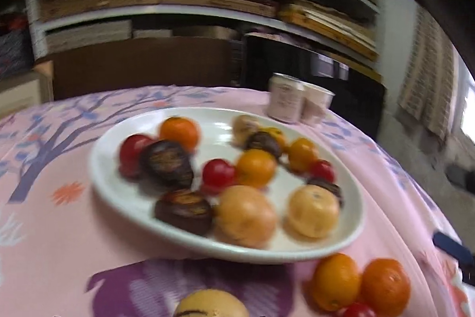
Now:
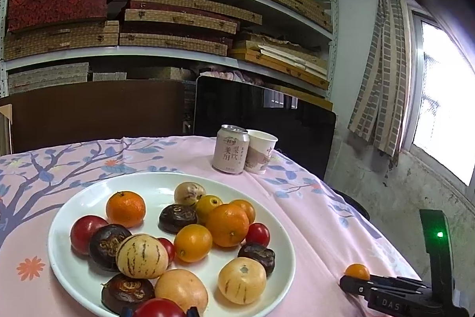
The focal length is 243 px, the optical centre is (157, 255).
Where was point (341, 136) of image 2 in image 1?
[390, 111]
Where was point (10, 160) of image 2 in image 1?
[51, 106]
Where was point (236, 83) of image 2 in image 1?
[284, 45]
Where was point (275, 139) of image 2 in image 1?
[331, 93]
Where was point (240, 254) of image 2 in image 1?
[308, 184]
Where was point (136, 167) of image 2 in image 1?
[187, 108]
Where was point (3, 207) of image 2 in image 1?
[42, 143]
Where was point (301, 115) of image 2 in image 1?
[350, 86]
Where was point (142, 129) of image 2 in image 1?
[189, 83]
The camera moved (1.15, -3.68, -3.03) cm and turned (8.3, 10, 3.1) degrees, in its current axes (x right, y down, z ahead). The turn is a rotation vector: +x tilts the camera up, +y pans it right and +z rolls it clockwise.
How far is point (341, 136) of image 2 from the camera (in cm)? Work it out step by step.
Same point in image 1: (390, 111)
Lens distortion: too large to triangulate
Estimated depth ≈ 110.6 cm
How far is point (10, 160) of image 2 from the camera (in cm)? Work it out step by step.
Same point in image 1: (51, 106)
Lens distortion: too large to triangulate
Estimated depth ≈ 45.4 cm
